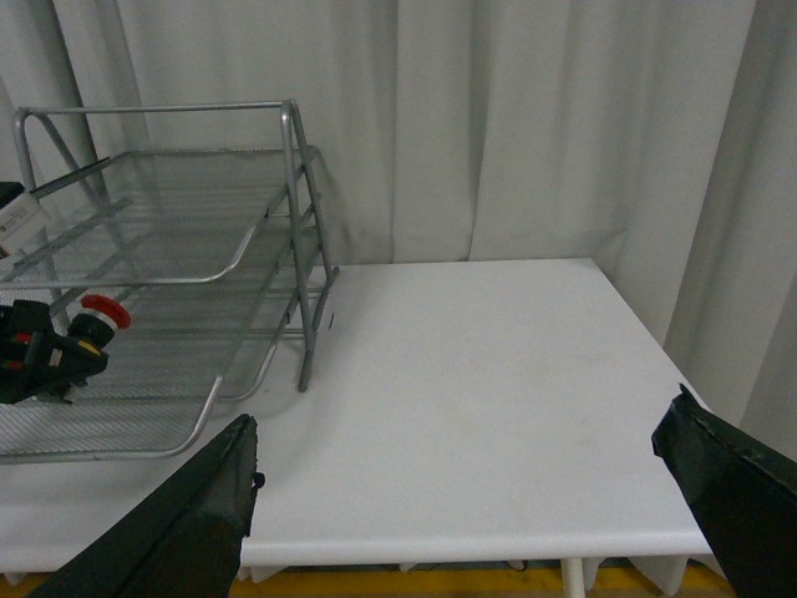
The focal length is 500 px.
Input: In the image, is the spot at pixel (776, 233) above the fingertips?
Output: yep
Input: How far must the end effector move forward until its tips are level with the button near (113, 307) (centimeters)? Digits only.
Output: 29
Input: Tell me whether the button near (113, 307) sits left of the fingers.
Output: yep
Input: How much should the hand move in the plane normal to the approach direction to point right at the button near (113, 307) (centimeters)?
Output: 25 left; 14 down
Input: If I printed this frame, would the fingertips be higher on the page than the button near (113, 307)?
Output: nope
